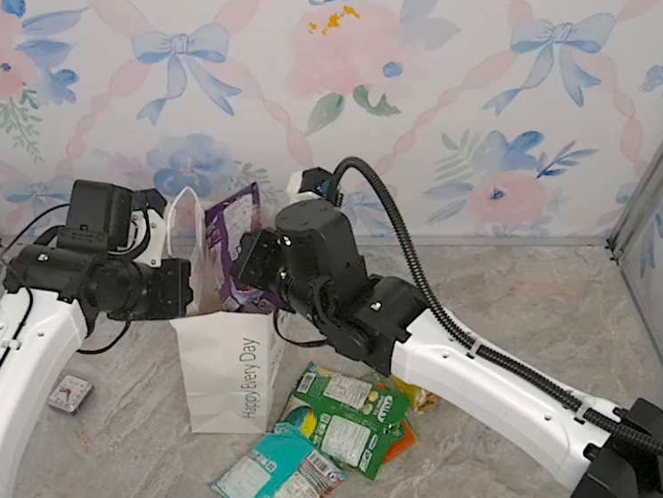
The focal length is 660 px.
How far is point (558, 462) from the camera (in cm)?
51.1
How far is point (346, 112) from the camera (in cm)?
107.3
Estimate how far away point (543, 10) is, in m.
0.943
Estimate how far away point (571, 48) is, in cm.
98.0
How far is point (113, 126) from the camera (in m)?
1.074
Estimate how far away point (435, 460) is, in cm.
96.1
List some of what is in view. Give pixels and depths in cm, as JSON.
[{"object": "orange green snack bag", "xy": [409, 440], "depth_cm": 95.3}, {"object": "teal candy bag", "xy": [283, 483], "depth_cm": 89.5}, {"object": "small white alarm clock", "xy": [73, 392], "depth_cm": 99.8}, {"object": "green Fox's candy bag", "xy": [356, 419], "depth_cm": 94.6}]
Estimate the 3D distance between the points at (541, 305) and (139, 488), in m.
0.734
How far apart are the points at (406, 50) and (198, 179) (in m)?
0.406
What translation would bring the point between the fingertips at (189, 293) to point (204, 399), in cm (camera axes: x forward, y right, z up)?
7.2, 1.2, -14.2
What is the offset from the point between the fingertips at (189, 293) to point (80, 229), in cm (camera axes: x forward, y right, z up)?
-20.3, -8.1, 5.6
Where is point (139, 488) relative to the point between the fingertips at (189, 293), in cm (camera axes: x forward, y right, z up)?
9.7, -8.2, -27.1
